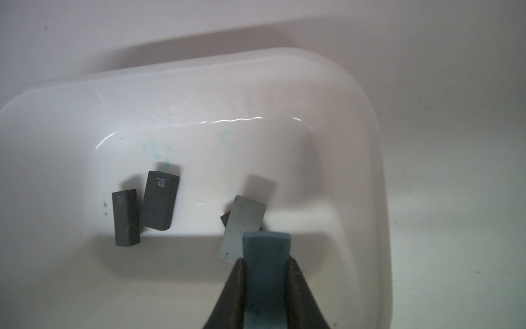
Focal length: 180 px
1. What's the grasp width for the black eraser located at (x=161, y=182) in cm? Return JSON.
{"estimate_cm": 2.6}
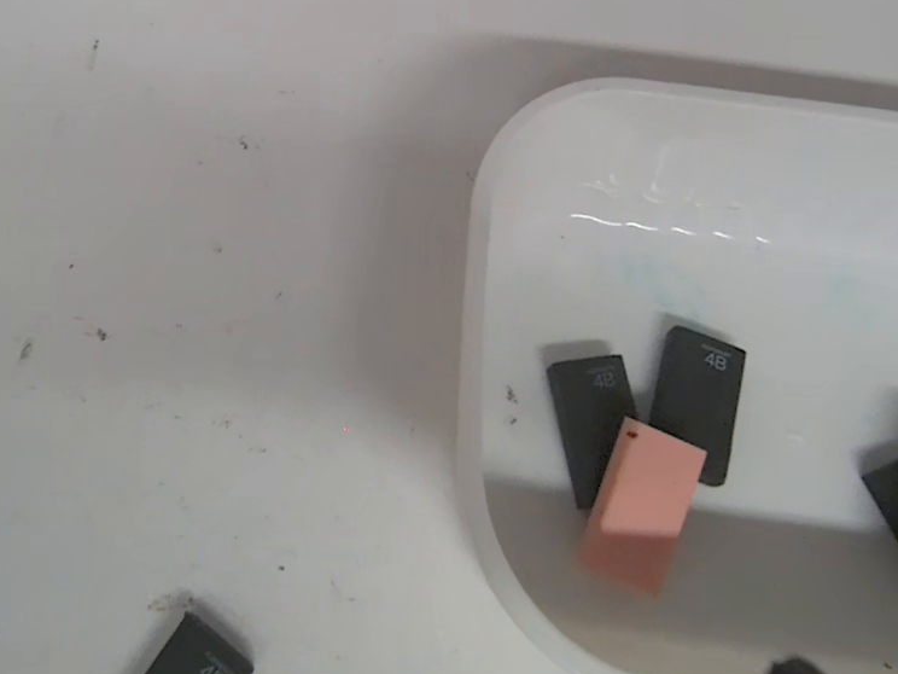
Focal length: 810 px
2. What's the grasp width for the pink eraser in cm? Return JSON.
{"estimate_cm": 2.7}
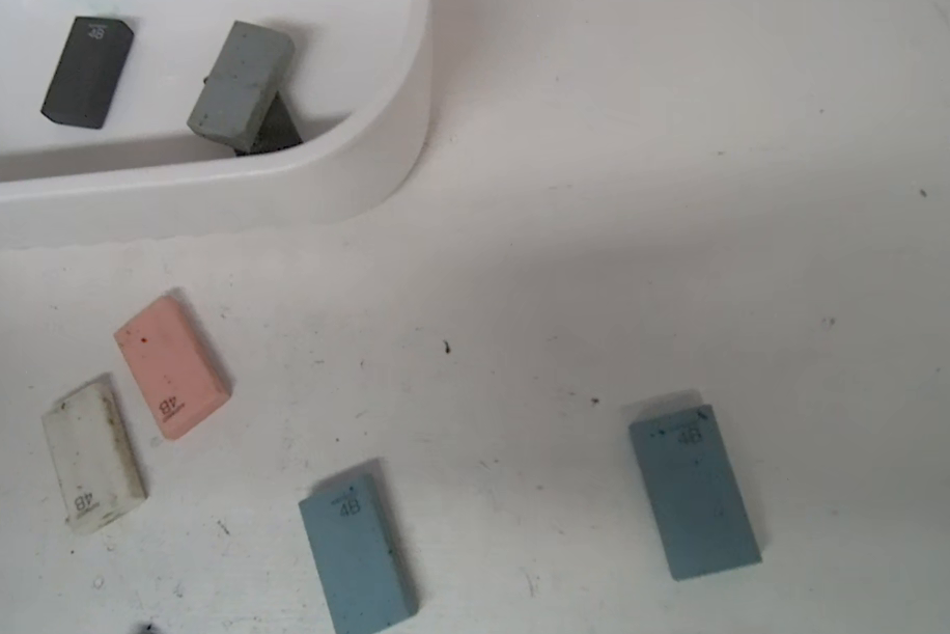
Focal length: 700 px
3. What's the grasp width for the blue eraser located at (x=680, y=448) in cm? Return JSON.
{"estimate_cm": 2.5}
